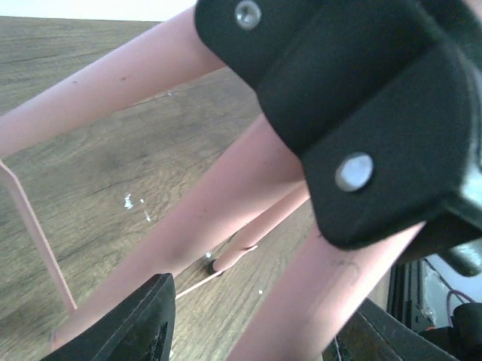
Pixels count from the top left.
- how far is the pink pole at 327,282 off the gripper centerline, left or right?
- 1.2 centimetres right
